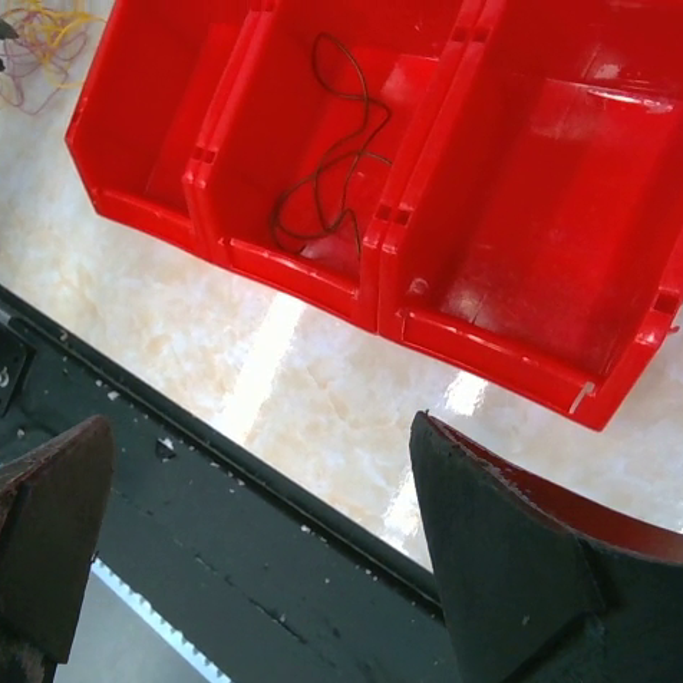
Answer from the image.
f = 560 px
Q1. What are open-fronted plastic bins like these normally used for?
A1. Storing and sorting small items

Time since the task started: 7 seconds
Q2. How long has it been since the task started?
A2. It has been 7 seconds since the task started.

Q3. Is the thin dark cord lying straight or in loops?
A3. The thin dark cord is lying in loose loops.

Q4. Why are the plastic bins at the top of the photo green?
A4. The plastic bins aren't green; they are red.

Q5. Give the straight-line distance between the red tray located at (x=564, y=187) and the tool tip.
A5. roughly 245 mm

